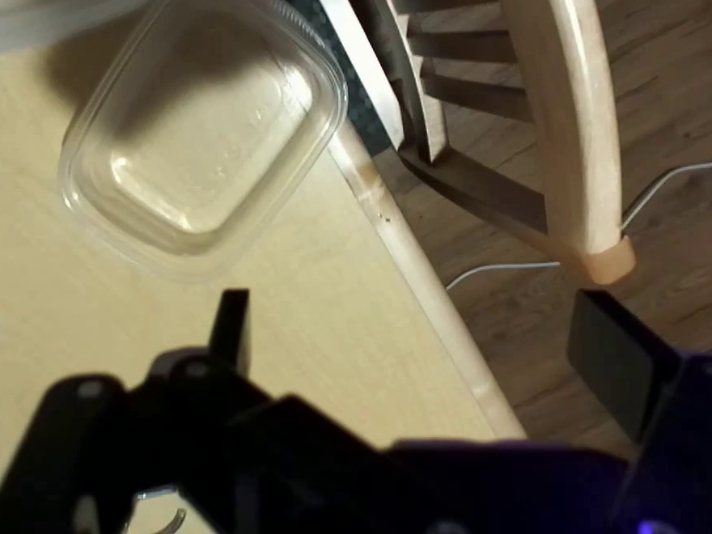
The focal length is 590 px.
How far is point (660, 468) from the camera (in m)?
0.082
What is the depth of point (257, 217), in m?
0.497
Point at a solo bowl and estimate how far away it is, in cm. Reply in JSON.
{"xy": [205, 125], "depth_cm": 47.0}
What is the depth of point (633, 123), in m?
1.277
